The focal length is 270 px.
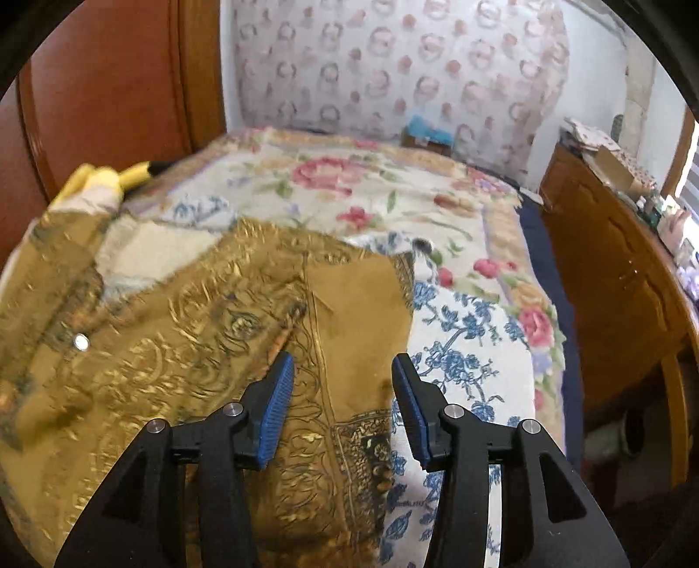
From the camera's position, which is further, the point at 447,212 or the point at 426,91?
the point at 426,91

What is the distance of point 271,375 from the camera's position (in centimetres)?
9.8

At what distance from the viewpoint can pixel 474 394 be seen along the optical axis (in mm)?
152

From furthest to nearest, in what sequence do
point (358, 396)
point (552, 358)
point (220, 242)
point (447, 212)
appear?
point (447, 212)
point (552, 358)
point (220, 242)
point (358, 396)

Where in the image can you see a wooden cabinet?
(612, 271)

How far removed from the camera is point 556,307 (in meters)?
0.553

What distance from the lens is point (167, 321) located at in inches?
6.38

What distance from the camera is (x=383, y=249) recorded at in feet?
1.780

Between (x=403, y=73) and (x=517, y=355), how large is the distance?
1.799 meters

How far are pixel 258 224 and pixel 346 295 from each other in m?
0.118

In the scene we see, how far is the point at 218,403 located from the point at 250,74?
2.194m

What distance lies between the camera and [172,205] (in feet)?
2.099

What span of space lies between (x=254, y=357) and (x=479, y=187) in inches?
42.78

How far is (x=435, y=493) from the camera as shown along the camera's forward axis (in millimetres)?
113

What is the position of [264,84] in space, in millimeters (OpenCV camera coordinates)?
(-567, -1497, 1489)

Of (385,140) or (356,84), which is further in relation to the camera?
(385,140)

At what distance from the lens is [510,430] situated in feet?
0.221

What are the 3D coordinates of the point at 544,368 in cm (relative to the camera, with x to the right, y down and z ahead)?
(43.6, 16.8, 44.2)
